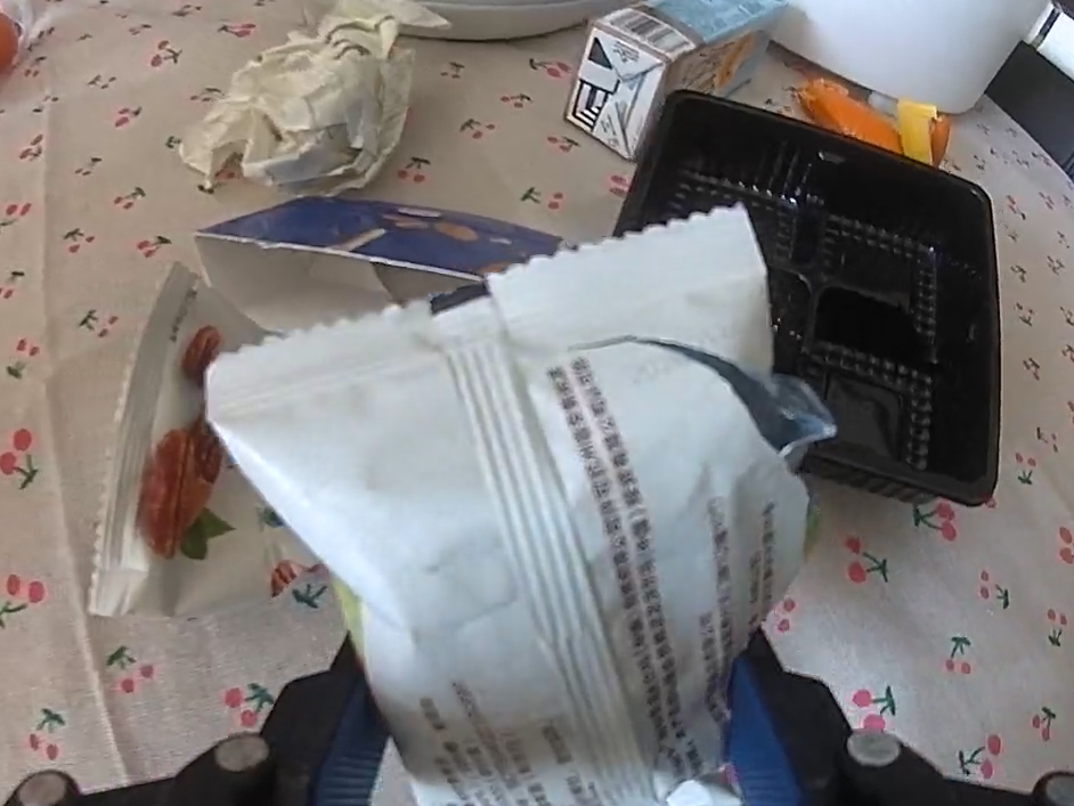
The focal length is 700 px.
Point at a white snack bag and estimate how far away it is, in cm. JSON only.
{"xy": [561, 524], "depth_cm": 8.3}
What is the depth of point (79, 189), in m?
0.20
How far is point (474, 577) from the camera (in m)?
0.08
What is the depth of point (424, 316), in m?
0.09
